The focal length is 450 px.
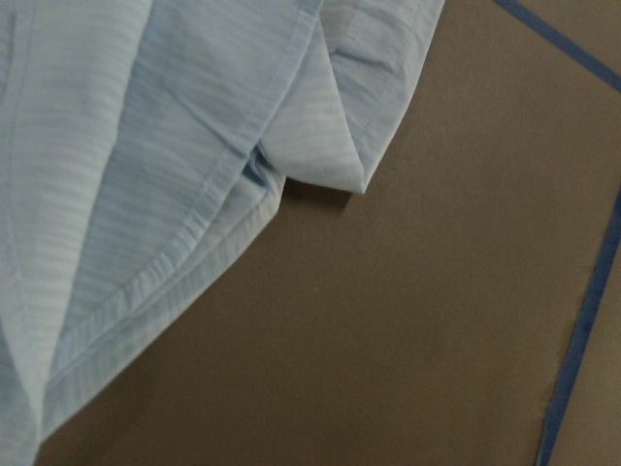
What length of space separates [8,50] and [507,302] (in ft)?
0.780

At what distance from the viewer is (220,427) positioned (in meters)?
0.171

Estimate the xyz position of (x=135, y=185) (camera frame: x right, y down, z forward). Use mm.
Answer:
(-70, -18, 177)

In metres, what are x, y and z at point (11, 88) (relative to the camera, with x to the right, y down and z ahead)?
(-0.115, -0.054, 0.170)

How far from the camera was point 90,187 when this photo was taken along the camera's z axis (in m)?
0.172

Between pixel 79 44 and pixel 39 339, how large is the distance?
0.376 feet

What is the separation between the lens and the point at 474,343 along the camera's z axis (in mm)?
205

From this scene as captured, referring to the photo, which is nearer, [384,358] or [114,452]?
[114,452]

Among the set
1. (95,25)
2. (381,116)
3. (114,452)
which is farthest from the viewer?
(381,116)

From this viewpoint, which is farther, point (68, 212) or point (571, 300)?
point (571, 300)

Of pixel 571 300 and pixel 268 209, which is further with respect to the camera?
pixel 571 300

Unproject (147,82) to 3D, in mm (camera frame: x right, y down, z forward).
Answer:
(-68, -62, 187)

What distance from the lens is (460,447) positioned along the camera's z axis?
19.4cm

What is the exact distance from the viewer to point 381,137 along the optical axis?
0.211 metres

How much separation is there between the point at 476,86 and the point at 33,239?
0.701ft

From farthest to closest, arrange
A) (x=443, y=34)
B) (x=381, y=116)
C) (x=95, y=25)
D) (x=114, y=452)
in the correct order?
(x=443, y=34)
(x=381, y=116)
(x=95, y=25)
(x=114, y=452)

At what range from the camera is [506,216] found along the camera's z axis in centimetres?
22.2

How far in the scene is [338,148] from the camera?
0.196 meters

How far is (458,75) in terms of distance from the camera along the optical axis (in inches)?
9.09

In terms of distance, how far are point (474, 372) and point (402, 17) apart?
17.5 cm

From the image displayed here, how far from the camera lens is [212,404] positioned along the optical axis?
0.171 metres

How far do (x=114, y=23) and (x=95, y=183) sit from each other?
2.68 inches

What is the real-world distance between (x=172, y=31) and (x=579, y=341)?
0.239 metres
